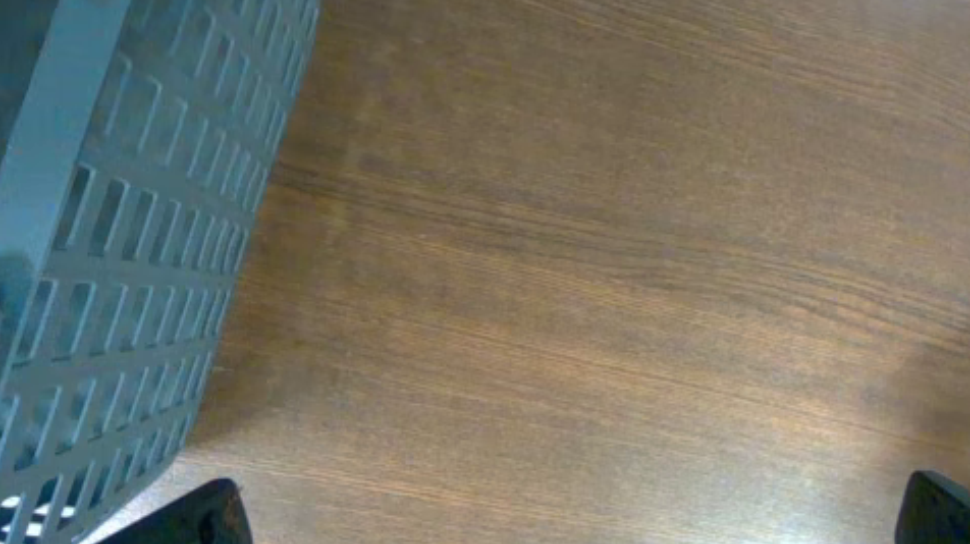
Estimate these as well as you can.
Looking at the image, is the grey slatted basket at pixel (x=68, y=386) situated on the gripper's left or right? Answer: left
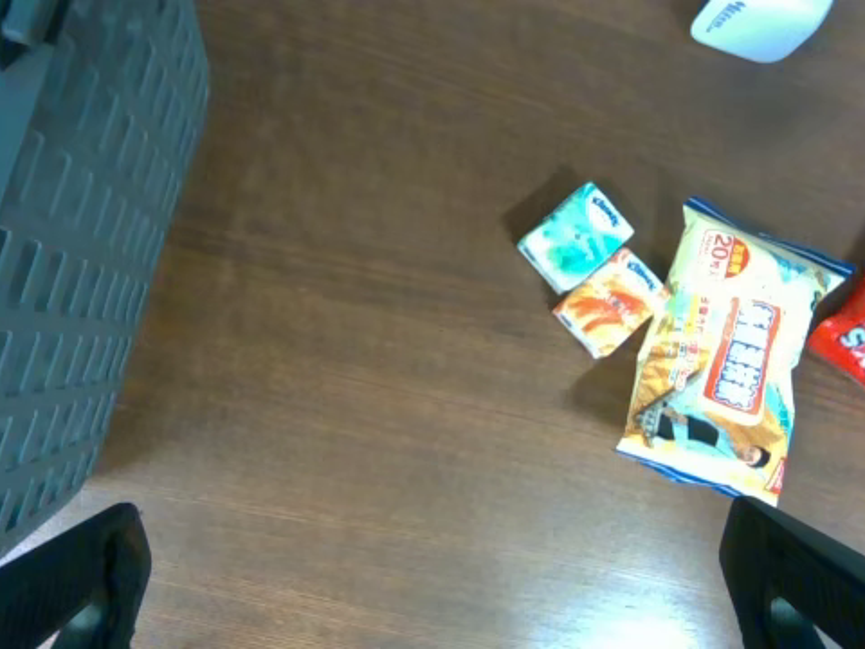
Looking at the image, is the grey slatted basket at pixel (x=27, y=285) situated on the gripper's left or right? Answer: left
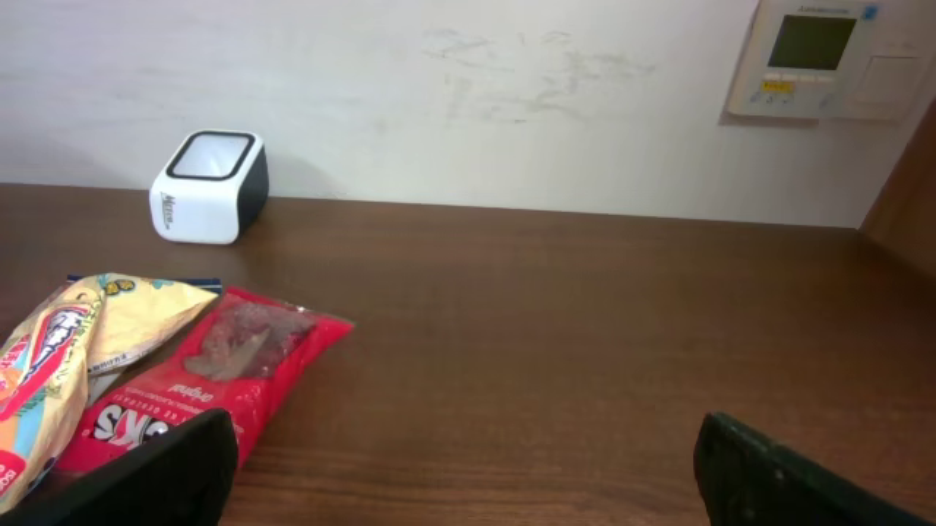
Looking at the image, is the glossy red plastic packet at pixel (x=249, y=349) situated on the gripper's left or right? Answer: left
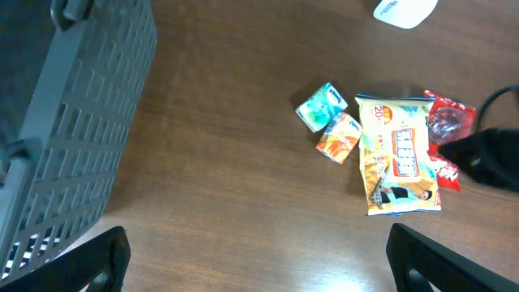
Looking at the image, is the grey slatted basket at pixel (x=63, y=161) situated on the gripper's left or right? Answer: left
